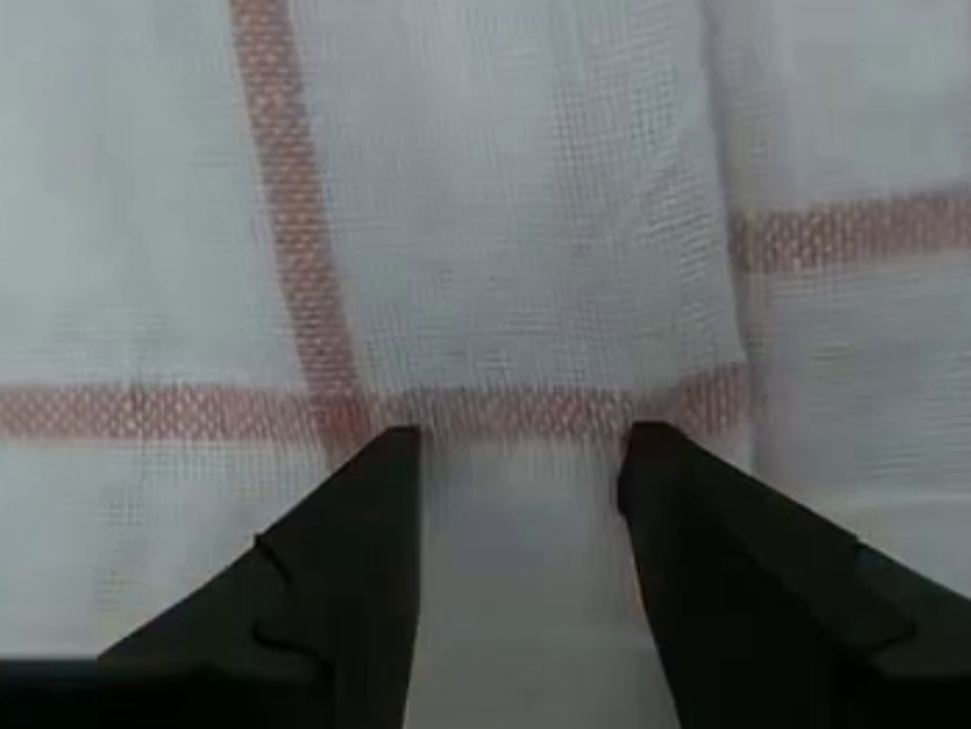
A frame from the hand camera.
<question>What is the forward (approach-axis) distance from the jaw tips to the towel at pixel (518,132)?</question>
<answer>The towel at pixel (518,132) is 17 millimetres ahead.</answer>
